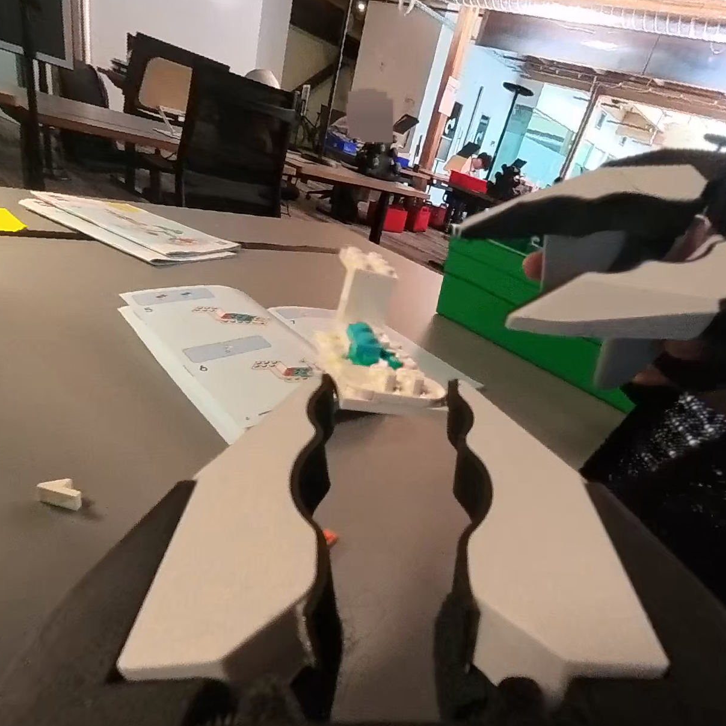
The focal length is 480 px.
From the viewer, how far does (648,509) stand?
0.258 m

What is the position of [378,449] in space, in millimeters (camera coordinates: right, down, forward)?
(10, 58, 302)

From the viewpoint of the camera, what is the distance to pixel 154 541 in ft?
0.261

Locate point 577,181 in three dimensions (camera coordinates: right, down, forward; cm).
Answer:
(8.3, -6.7, 19.1)

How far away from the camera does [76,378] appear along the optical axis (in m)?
0.294

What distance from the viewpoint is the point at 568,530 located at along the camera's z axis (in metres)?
0.077

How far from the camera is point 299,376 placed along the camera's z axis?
12.61 inches

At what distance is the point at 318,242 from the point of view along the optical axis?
793 mm

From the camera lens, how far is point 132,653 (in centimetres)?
6.1

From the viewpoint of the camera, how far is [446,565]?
0.223m

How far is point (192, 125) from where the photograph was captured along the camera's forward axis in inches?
81.06

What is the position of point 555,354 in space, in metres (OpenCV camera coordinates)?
(0.208, -0.005, 0.511)
